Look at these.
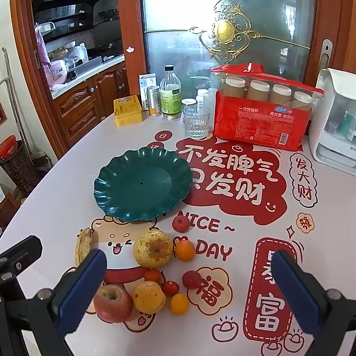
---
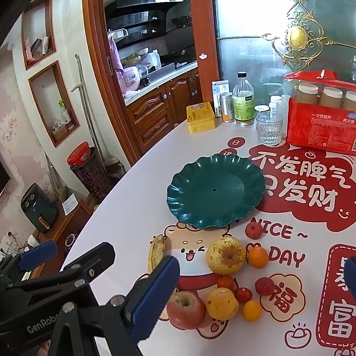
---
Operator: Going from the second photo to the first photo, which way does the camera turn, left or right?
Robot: right
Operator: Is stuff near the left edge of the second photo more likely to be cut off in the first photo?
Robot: yes
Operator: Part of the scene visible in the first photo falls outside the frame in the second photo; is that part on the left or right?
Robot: right
